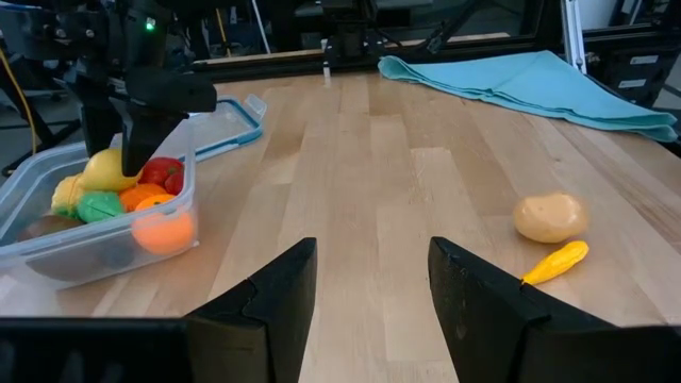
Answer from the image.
- Estimate the tan potato at pixel 551,214's real width, not how big it looks in the image.
- About 3.9 cm.
- What's the z-distance of the tan potato at pixel 551,214 from the camera?
- That's 27.2 cm.
